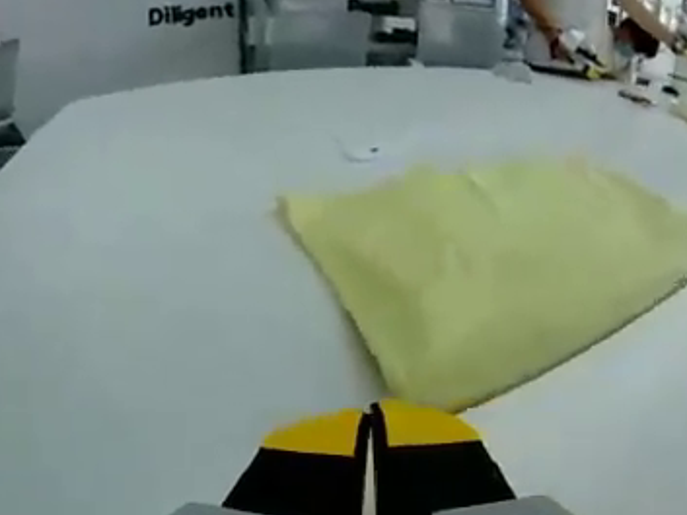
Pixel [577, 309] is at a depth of 0.224m.
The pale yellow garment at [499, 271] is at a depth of 0.256m.
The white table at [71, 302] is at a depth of 0.223m.
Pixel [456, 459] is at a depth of 0.082m.
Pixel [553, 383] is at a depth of 0.181m.
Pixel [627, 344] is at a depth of 0.197m.
